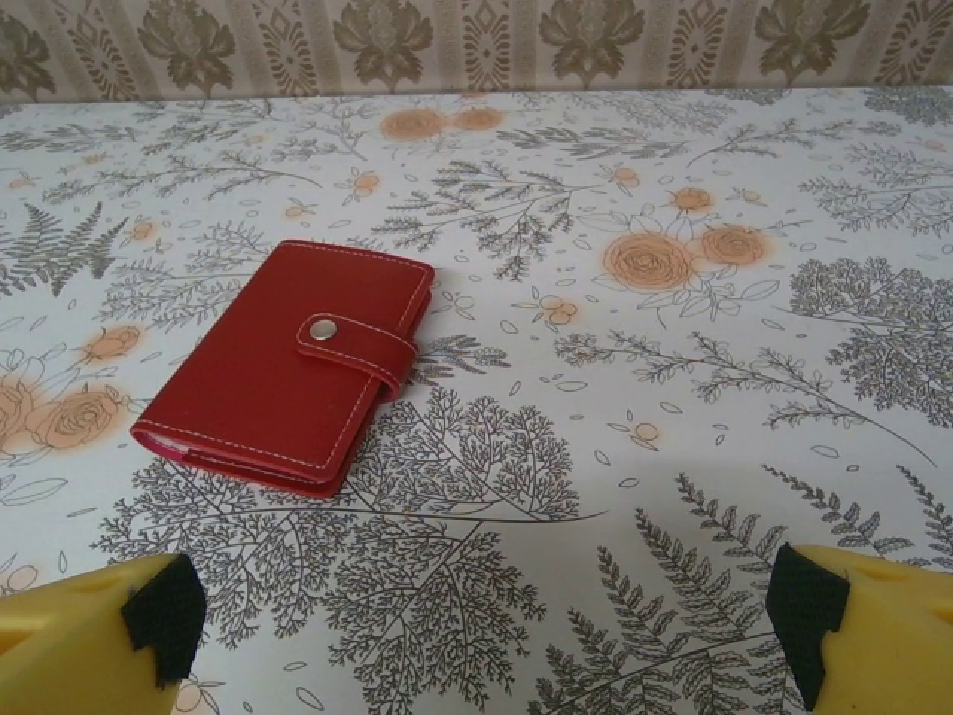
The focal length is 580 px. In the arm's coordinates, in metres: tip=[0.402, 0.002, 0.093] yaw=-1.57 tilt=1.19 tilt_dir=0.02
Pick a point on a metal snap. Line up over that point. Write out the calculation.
Metal snap: pixel (322, 328)
Spot straight below the gripper: (502, 700)
Error right in the picture ≈ -0.060 m
Error up in the picture ≈ 0.115 m
Picture right, in the arm's axes = (cos(yaw), sin(yaw)) = (cos(-1.57), sin(-1.57)) = (0.001, -1.000)
Picture up, in the arm's axes = (-sin(yaw), cos(yaw)) = (1.000, 0.001)
Move = error right × picture right + error up × picture up = -0.060 × (0.001, -1.000) + 0.115 × (1.000, 0.001) = (0.115, 0.060) m
New position = tip + move = (0.402, 0.002) + (0.115, 0.060) = (0.517, 0.062) m
Distance to move = √(0.115² + 0.060²) = 0.130 m
Already lined up (within 0.02 m)? 0.130 ≥ 0.02, so no
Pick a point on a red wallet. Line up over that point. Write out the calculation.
Red wallet: pixel (273, 401)
Spot straight below the gripper: (502, 700)
Error right in the picture ≈ -0.074 m
Error up in the picture ≈ 0.088 m
Picture right, in the arm's axes = (cos(yaw), sin(yaw)) = (cos(-1.57), sin(-1.57)) = (0.001, -1.000)
Picture up, in the arm's axes = (-sin(yaw), cos(yaw)) = (1.000, 0.001)
Move = error right × picture right + error up × picture up = -0.074 × (0.001, -1.000) + 0.088 × (1.000, 0.001) = (0.088, 0.074) m
New position = tip + move = (0.402, 0.002) + (0.088, 0.074) = (0.490, 0.076) m
Distance to move = √(0.088² + 0.074²) = 0.115 m
Already lined up (within 0.02 m)? 0.115 ≥ 0.02, so no
